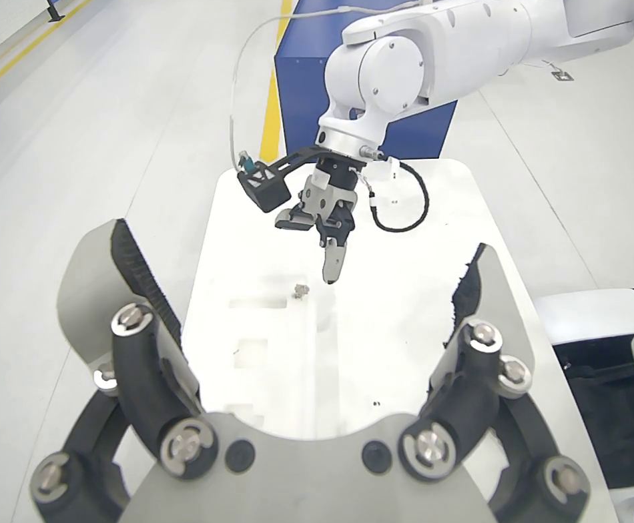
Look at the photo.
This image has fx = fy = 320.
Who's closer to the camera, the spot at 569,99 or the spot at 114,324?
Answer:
The spot at 114,324
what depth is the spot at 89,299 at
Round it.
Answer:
0.09 metres
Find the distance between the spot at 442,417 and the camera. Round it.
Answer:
0.07 metres
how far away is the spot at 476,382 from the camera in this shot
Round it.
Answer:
0.08 metres
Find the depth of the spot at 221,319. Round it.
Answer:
0.52 metres
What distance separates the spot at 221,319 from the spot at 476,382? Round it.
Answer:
0.49 metres
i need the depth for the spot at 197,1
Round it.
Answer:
2.95 metres
